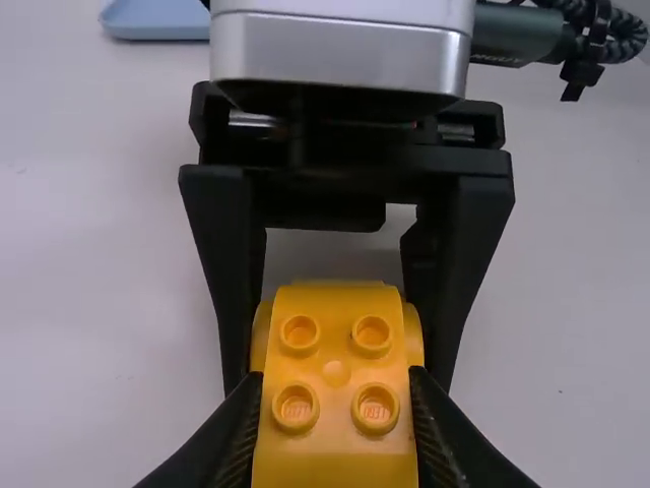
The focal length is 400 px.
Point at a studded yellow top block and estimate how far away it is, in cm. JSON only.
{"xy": [335, 451], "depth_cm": 7.7}
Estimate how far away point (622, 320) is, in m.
0.172
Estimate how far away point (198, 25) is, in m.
0.350
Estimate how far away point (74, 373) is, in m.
0.150
